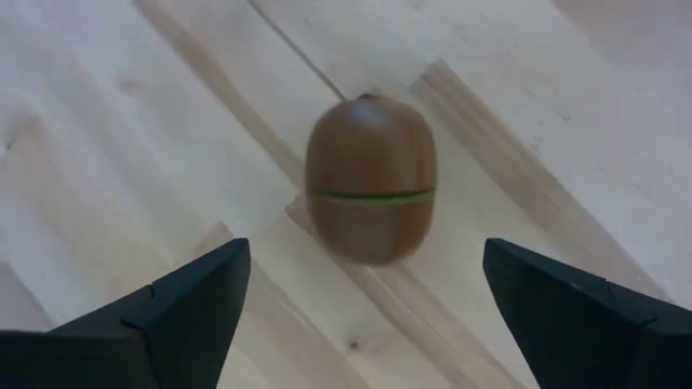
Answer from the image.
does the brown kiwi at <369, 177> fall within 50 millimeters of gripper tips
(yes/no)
yes
